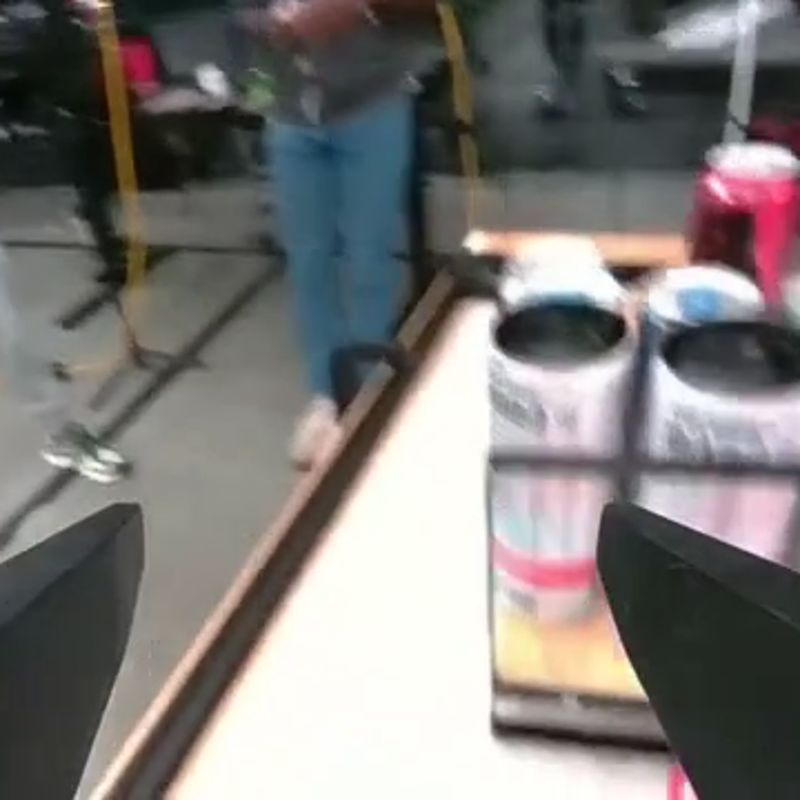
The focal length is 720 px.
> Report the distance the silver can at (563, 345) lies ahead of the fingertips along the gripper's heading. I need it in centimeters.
18.1 centimeters
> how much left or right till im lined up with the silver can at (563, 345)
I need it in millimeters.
94 millimeters right
